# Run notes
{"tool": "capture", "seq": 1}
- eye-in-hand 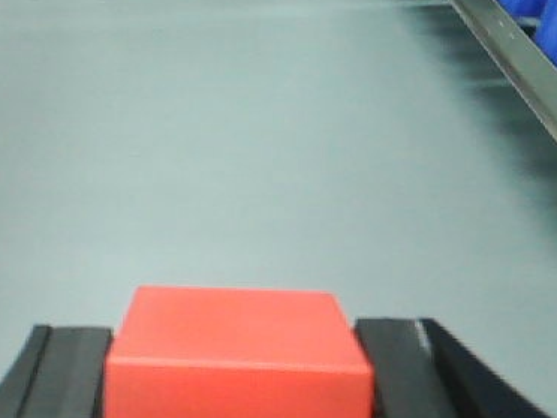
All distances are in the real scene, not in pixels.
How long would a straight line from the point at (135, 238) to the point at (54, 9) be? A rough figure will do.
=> I'd say 1.1 m.
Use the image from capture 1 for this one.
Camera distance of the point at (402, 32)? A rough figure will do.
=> It's about 2.3 m away.
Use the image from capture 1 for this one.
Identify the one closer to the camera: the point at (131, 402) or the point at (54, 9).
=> Closer: the point at (131, 402)
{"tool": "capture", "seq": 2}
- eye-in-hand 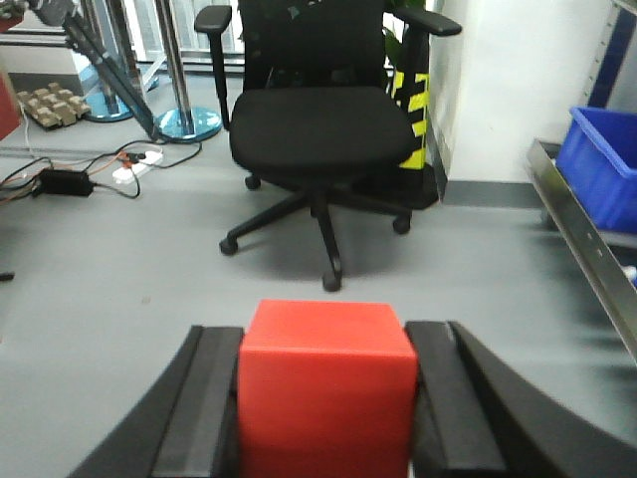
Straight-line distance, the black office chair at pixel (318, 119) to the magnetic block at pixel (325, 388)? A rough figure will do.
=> About 1.3 m, straight-line.
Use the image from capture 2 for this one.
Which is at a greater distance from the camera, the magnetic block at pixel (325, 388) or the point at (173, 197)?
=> The point at (173, 197).
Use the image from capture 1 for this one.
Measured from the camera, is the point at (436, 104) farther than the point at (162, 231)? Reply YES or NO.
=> YES
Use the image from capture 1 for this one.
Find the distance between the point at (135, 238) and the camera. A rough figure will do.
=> Estimated at 1.6 m.
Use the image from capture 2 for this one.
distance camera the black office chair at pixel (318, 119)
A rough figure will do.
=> It's 1.4 m away.
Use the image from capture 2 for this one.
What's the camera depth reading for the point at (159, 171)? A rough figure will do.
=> Maybe 2.0 m.
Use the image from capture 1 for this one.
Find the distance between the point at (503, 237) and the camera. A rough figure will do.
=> Approximately 1.6 m.
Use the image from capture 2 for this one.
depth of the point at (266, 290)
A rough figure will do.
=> Depth: 1.5 m.
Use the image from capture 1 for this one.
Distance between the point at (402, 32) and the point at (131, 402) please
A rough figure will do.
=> Close to 2.4 m.
